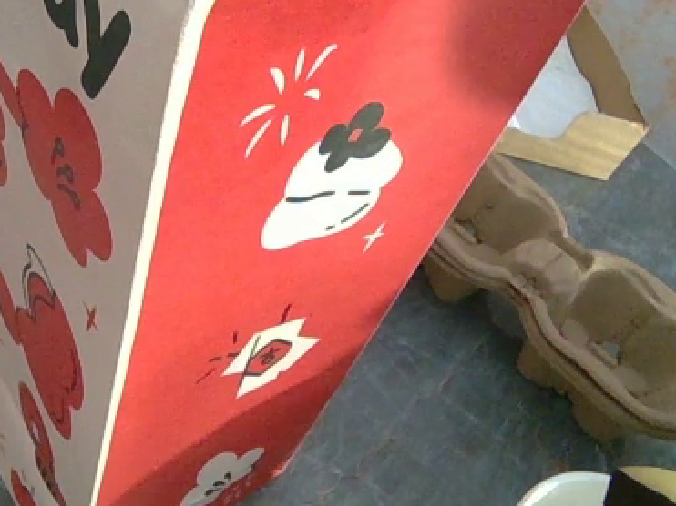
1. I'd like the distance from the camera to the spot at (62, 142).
12.5 cm
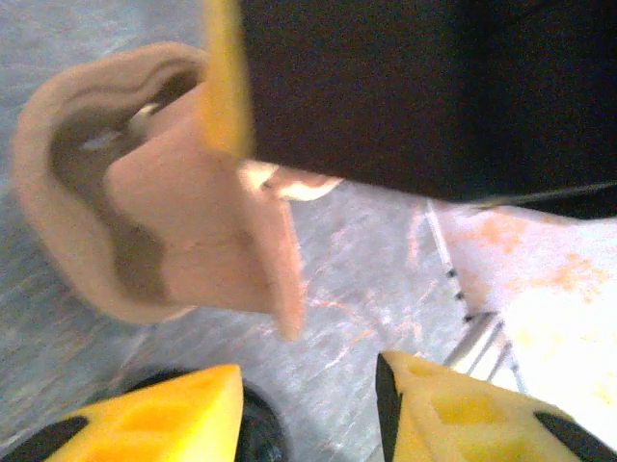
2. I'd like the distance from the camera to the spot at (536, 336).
46.4 cm
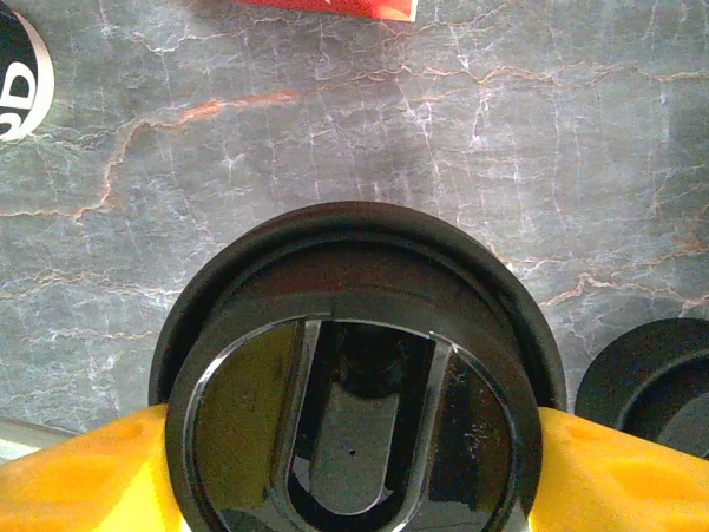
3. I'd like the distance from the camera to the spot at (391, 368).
8.3 cm
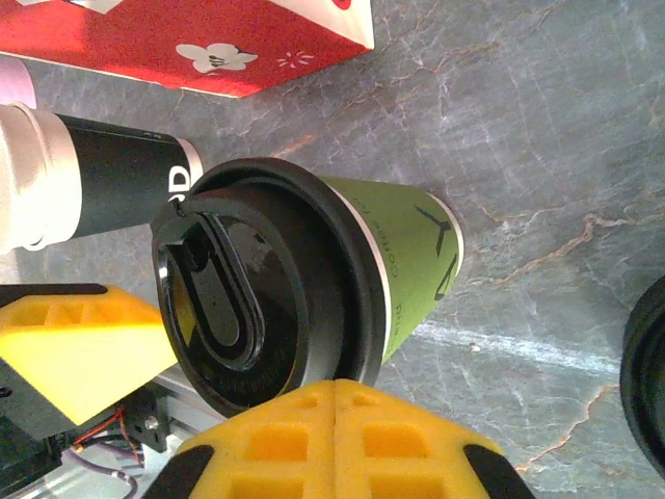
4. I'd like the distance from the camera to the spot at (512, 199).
18.6 cm
